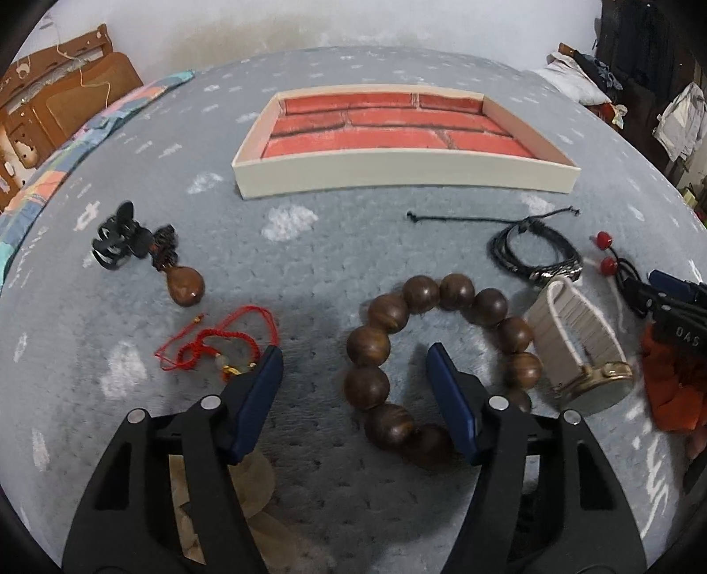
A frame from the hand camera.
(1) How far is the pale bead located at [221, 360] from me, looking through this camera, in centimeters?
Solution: around 12.2 cm
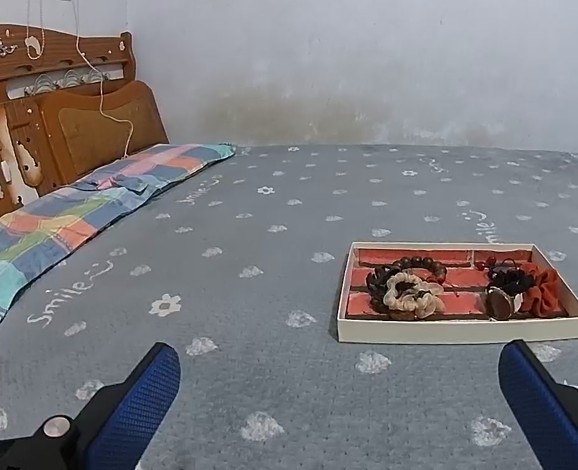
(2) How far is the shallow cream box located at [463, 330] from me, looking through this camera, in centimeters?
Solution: around 41.8 cm
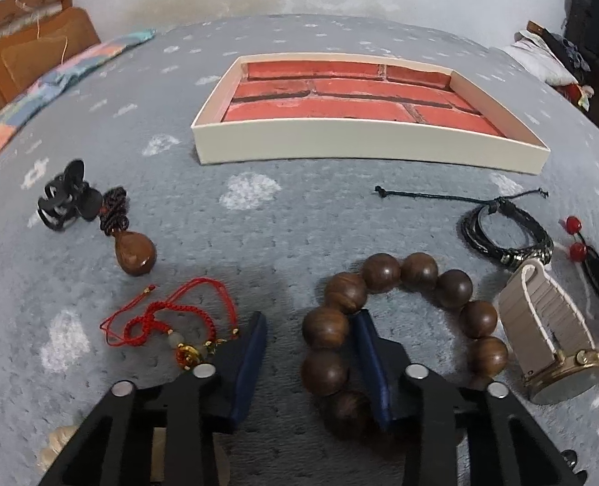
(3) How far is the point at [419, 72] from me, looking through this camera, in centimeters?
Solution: around 34.4 cm
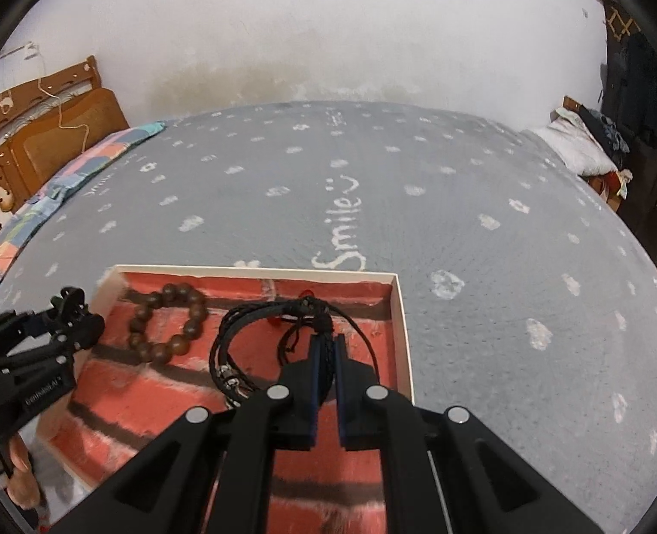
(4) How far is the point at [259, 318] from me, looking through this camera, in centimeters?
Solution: around 13.7 cm
